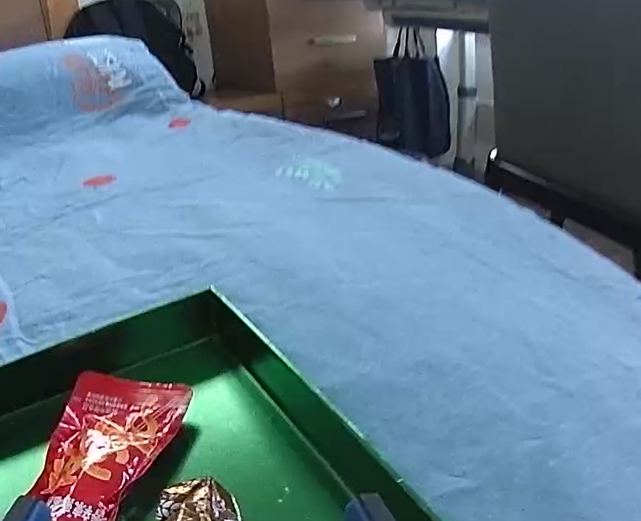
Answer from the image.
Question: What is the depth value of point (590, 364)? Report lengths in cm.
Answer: Close to 25.6 cm.

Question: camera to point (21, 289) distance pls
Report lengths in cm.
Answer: Roughly 35.3 cm from the viewpoint.

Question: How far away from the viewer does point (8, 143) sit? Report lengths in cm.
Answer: The camera is 80.9 cm from point (8, 143).

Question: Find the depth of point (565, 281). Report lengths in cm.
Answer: That's 34.1 cm.

